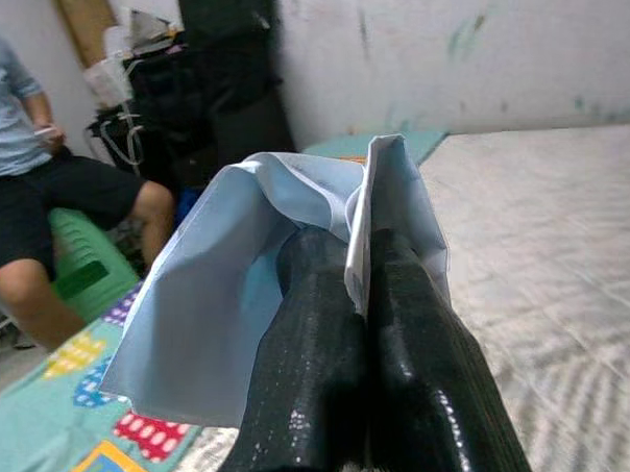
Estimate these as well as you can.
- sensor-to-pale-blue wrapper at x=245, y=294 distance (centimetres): 11.3
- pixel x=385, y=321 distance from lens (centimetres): 6.5
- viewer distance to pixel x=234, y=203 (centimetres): 10.5
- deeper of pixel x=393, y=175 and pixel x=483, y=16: pixel x=483, y=16
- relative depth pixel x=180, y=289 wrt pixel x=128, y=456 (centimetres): -51.6
